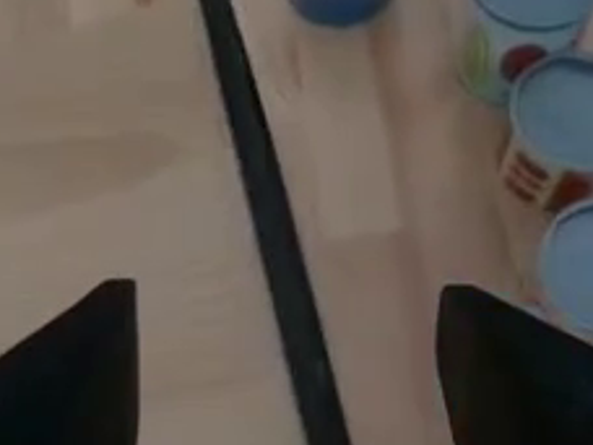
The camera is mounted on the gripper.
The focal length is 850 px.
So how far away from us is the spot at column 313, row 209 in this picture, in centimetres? approximately 47.1 cm
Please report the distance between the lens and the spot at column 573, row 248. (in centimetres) approximately 39.9 cm
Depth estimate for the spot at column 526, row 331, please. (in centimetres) approximately 9.3 cm
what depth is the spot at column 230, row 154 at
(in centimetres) approximately 32.2 cm
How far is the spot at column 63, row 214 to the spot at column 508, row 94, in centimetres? approximately 25.8 cm
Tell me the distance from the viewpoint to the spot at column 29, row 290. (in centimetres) approximately 31.0 cm
